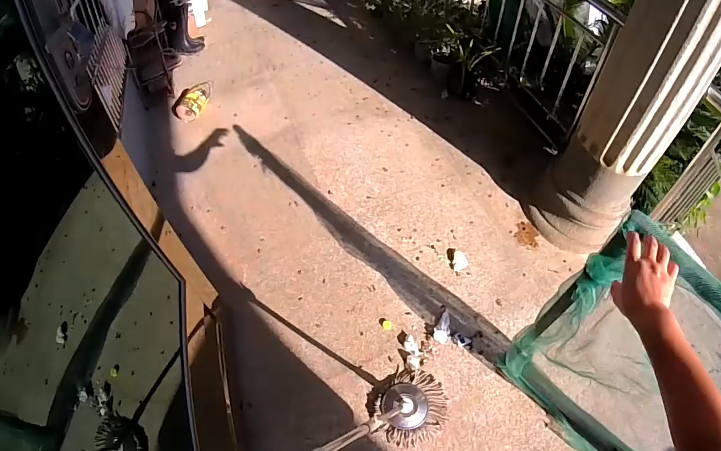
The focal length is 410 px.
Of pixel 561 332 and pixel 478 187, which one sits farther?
pixel 478 187

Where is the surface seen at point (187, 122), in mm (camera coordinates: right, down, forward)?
(-870, -507, 1853)

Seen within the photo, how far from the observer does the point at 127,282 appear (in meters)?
1.334

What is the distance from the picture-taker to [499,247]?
152.3 cm

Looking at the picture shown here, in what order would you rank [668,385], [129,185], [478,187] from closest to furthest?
[668,385], [129,185], [478,187]

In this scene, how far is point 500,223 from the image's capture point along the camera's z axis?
1581 millimetres

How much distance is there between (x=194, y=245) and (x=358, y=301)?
0.667 metres

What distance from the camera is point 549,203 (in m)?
1.518

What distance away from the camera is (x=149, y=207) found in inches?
47.33

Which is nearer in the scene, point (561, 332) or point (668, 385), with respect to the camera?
point (668, 385)

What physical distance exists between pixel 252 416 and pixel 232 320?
33.0cm

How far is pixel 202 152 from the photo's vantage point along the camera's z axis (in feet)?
5.782

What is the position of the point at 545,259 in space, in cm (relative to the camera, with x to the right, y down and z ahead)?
(71.6, 12.7, 147.7)

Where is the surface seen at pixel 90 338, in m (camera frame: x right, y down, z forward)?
(-0.995, 0.372, 1.198)

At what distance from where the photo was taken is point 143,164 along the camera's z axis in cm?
170.2

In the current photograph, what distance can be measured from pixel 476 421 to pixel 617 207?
0.974 metres

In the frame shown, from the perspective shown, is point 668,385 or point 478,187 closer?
point 668,385

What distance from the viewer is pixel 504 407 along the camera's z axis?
1189 mm

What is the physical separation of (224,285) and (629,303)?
4.283ft

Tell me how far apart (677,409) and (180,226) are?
64.23 inches

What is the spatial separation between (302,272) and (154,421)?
0.750m

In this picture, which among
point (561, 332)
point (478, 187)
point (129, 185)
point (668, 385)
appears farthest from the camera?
point (478, 187)

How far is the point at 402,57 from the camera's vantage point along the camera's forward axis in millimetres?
2138
